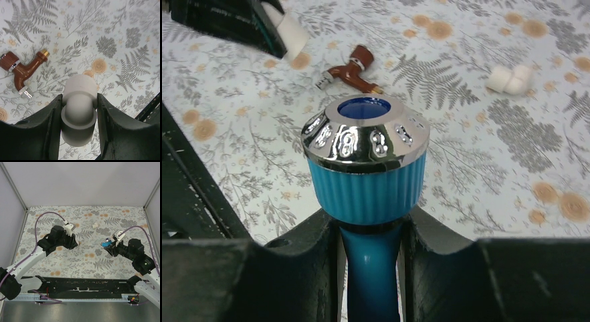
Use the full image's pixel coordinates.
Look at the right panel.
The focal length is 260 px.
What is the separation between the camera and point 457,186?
377 millimetres

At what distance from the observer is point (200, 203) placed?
38.7 centimetres

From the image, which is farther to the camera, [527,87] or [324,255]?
[527,87]

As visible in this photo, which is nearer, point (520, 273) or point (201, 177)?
point (520, 273)

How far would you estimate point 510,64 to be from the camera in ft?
1.474

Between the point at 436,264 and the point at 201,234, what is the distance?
0.418 metres

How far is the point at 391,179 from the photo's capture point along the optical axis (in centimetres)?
7.0

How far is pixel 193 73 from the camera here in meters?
0.481

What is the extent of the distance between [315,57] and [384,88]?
14.8cm

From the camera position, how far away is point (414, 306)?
0.258 ft

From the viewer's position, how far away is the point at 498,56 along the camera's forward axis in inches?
17.97

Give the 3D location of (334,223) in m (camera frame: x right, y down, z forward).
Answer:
(-0.015, 0.023, 0.097)

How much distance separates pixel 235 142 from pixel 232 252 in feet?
1.456

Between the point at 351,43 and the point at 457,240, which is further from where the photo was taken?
the point at 351,43

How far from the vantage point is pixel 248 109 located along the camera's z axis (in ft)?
1.461

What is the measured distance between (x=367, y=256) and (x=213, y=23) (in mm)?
240

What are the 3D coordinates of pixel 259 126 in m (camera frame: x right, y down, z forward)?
(-0.191, -0.060, 0.432)
